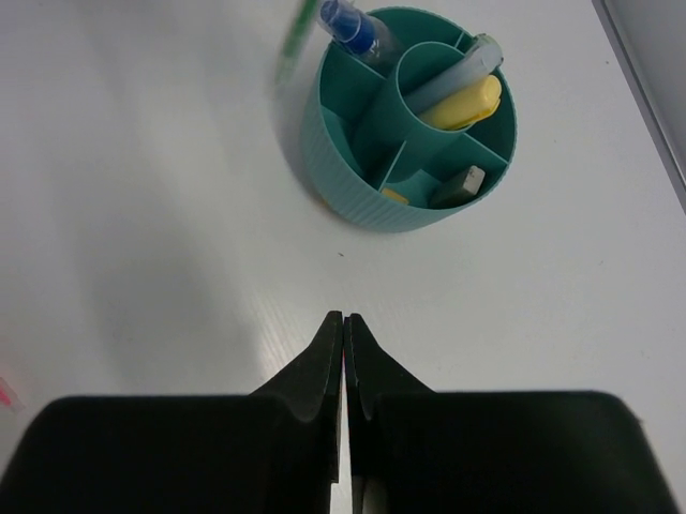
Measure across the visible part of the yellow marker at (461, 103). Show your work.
Physical span ≈ 2.1 cm
Opposite edges: (455, 92), (471, 123)
Span in the image = √((471 − 455)² + (123 − 92)²) = 35 px
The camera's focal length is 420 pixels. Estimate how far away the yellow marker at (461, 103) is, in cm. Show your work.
Distance from the camera = focal length × physical span ÷ span in the image = 420 × 2.1 ÷ 35 = 25.2 cm
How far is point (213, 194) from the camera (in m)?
0.32
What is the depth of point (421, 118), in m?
0.29
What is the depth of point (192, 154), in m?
0.32
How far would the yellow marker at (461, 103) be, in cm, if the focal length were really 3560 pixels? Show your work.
Distance from the camera = focal length × physical span ÷ span in the image = 3560 × 2.1 ÷ 35 = 213.6 cm
